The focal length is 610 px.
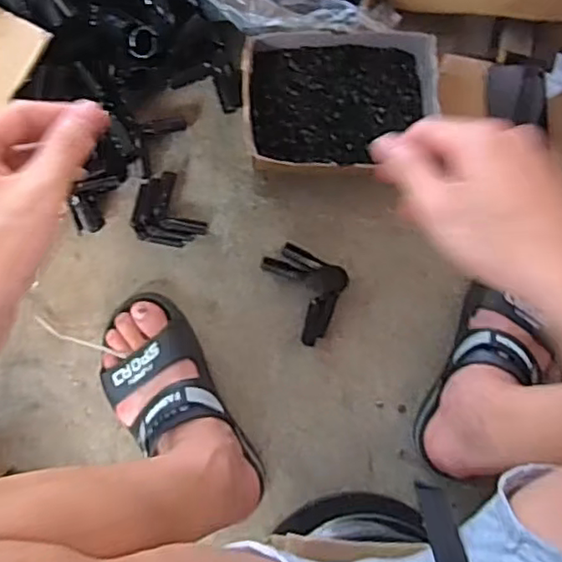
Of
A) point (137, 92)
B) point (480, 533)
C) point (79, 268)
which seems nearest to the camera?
point (480, 533)

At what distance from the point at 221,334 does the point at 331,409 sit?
14.8 cm

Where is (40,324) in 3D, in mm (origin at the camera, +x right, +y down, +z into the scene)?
(-281, 43, 731)

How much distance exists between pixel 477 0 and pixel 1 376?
2.305 feet

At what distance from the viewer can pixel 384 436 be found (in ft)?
2.480

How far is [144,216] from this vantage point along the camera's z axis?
0.700 m

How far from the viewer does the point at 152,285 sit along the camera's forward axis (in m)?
0.729

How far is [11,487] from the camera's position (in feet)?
1.454

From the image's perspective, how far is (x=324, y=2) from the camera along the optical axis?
620 millimetres

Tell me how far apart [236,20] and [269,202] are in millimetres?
219

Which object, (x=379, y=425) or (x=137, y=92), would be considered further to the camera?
(x=379, y=425)

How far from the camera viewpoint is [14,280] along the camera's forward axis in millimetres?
282

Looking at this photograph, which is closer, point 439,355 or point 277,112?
point 277,112

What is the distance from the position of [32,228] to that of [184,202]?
0.450m

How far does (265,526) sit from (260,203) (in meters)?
0.348

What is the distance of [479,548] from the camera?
53.8 cm

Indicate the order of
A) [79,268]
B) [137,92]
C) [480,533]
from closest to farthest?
[480,533]
[137,92]
[79,268]

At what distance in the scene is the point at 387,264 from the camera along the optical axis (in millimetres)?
729

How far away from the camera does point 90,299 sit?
0.730m

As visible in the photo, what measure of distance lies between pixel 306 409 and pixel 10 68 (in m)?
0.496

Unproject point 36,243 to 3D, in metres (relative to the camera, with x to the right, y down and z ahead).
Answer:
(-0.116, -0.020, 0.288)

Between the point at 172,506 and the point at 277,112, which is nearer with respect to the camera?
the point at 172,506

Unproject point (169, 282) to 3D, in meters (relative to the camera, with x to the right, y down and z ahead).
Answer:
(-0.132, -0.006, 0.732)
